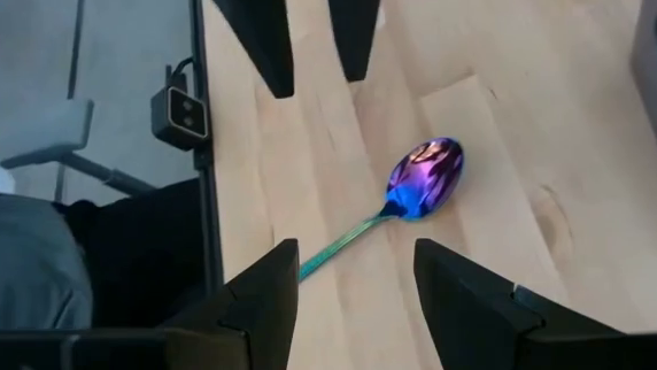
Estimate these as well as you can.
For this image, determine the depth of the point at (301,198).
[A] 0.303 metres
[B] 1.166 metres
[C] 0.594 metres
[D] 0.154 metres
[A] 0.303 metres
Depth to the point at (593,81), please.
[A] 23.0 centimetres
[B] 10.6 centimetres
[A] 23.0 centimetres
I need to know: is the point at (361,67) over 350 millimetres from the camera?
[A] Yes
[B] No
[B] No
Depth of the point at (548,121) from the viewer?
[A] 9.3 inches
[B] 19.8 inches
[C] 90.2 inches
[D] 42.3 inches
[A] 9.3 inches
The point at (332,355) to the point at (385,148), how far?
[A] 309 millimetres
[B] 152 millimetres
[B] 152 millimetres
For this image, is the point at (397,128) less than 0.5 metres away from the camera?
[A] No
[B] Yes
[B] Yes
